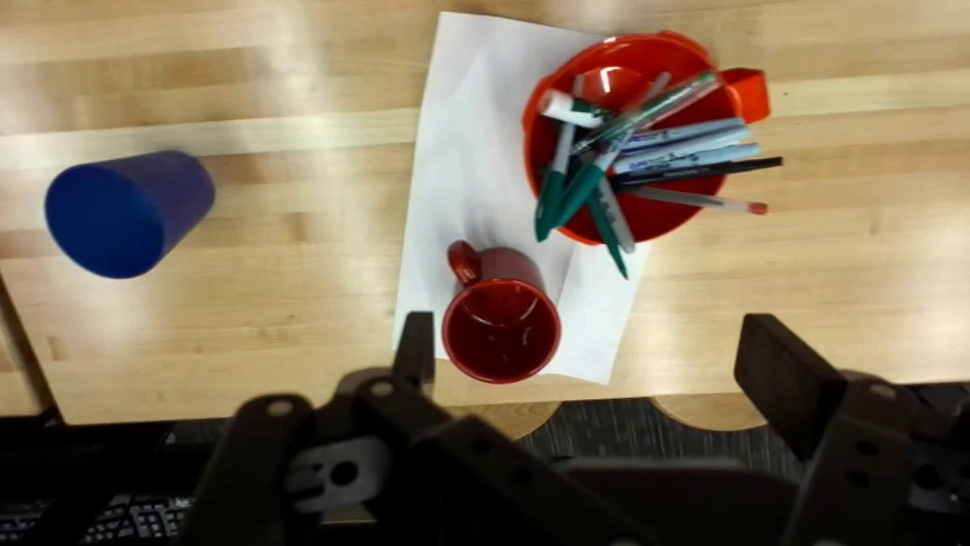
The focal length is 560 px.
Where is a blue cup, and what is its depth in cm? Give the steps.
Position in the image: (126, 203)
Edge pixels: (122, 158), (142, 273)
Apparent size = √((142 − 122)² + (273 − 158)²) = 117 px
Physical size ≈ 8.1 cm
Distance = focal length × physical size ÷ apparent size = 560 × 8.1 ÷ 117 = 38.8 cm
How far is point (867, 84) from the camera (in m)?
0.430
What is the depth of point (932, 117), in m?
0.440
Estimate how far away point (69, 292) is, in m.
0.504
